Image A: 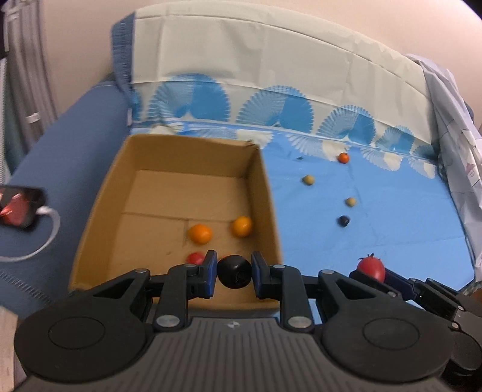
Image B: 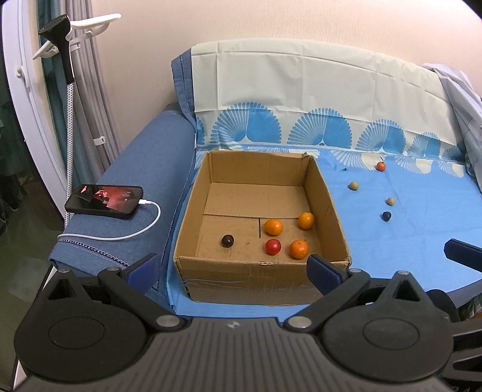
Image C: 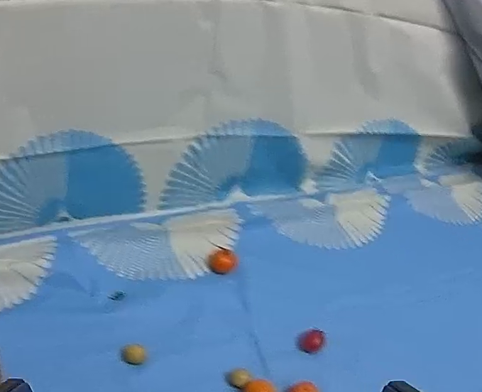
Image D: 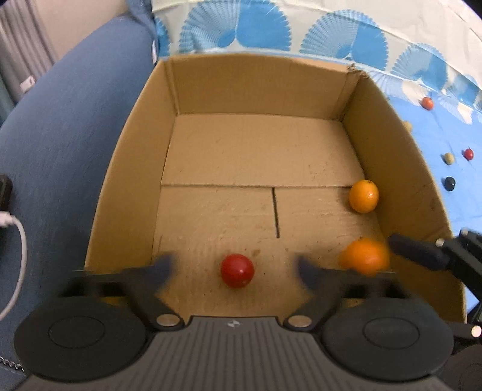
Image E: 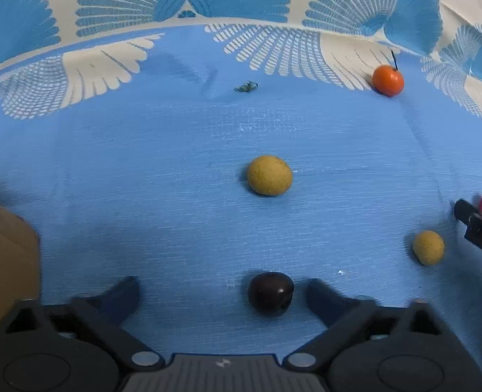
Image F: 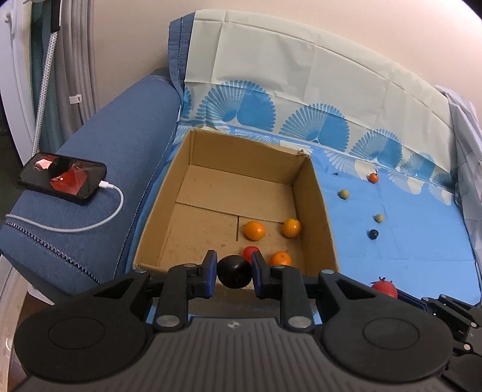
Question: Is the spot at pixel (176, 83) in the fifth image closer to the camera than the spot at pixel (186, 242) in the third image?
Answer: Yes.

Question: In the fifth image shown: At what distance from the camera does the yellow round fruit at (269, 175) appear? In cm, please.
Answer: 16.5

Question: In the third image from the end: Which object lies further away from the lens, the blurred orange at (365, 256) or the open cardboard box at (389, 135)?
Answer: open cardboard box

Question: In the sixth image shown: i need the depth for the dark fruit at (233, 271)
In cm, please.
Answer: 13.0

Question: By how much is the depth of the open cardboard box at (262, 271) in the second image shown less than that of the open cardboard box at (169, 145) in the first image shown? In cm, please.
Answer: 13.3

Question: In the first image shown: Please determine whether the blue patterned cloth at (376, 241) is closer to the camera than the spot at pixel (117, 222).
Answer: No.

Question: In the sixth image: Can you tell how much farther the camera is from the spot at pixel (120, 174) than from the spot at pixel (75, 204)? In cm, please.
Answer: 8.4

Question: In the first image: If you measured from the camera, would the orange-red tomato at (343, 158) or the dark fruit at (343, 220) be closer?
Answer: dark fruit

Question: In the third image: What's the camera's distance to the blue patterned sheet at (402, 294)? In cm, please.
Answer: 81.6

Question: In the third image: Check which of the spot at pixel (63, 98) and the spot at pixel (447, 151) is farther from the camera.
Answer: spot at pixel (447, 151)

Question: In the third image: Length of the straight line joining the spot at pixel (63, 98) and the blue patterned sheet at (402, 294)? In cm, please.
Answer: 59.4

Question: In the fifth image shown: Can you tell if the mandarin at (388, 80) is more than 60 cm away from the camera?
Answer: No.

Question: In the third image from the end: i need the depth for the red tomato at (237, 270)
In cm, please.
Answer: 18.6

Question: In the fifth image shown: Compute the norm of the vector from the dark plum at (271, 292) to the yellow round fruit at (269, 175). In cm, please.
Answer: 7.1

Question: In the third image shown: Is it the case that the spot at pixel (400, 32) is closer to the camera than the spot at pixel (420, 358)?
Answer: No.

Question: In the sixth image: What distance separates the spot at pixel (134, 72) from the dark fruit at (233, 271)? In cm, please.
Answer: 98.3

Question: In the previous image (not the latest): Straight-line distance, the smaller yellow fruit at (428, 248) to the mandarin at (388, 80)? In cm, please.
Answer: 18.3

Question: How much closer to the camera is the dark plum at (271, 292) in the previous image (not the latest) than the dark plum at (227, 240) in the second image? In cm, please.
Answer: 32.3

